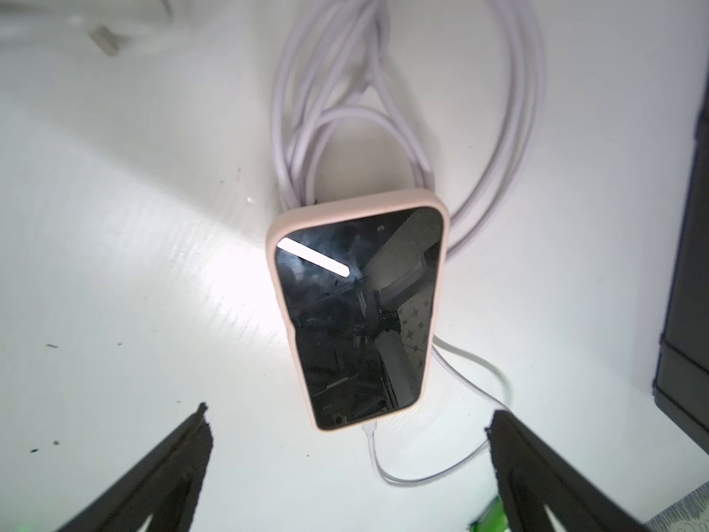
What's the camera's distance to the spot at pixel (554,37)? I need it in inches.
approx. 5 in
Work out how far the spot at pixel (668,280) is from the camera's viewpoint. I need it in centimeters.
approx. 22 cm
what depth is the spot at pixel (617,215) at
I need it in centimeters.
approx. 18 cm
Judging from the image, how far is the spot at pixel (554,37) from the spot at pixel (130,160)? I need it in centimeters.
approx. 17 cm
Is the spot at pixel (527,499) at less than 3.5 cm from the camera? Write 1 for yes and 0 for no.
0
